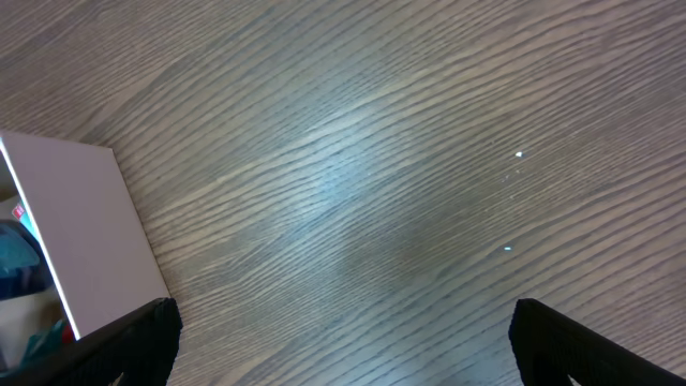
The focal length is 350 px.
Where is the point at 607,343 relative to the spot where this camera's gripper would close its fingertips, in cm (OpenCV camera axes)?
(5.2, -0.5, -2.8)

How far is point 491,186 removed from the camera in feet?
0.99

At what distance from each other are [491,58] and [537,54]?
0.128 ft

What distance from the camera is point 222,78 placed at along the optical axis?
326mm

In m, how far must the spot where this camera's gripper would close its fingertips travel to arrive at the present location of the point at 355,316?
0.23

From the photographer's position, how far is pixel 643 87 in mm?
292

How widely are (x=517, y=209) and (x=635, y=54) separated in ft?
0.54

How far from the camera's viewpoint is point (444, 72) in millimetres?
308

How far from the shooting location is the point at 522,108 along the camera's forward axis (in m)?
0.30

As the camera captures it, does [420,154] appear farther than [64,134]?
No

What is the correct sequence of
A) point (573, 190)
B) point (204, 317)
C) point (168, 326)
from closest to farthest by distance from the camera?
1. point (168, 326)
2. point (573, 190)
3. point (204, 317)

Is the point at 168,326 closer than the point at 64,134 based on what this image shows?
Yes

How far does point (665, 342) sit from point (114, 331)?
0.40m

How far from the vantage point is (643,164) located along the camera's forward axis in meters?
0.29

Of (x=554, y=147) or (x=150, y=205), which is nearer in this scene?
(x=554, y=147)

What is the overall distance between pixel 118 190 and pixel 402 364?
0.30 m

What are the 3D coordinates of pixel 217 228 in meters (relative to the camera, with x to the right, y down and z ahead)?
(-0.115, 0.035, 0.325)

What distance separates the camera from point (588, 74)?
296 mm

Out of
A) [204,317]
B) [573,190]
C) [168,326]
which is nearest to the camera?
[168,326]

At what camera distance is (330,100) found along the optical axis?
317mm

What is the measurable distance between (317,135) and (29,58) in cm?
30.3

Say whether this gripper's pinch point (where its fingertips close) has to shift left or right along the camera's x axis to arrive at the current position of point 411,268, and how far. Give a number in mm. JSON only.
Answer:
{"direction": "right", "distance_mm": 63}

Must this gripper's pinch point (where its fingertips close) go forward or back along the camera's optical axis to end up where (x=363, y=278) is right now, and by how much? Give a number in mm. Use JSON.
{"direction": "forward", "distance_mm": 216}

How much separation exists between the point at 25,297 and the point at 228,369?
0.22 metres

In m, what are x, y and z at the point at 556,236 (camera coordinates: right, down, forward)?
(0.186, 0.039, 0.296)

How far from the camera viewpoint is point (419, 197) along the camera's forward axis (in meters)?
0.31

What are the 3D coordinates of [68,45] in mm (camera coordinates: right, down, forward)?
(-270, -145, 341)
